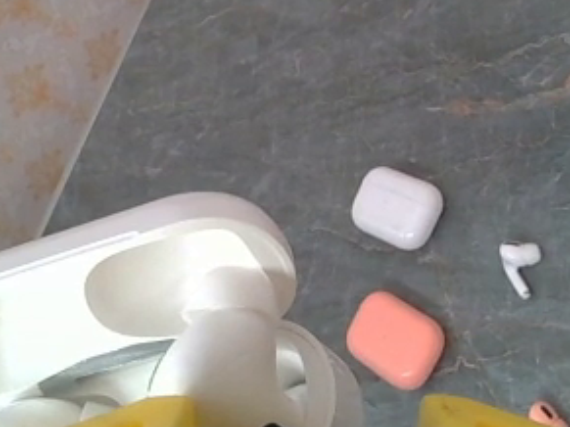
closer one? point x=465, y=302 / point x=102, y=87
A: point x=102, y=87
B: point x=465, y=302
B: point x=465, y=302
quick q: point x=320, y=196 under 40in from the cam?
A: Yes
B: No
A: Yes
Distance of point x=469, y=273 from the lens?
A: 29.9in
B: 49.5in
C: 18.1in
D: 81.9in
C: 18.1in
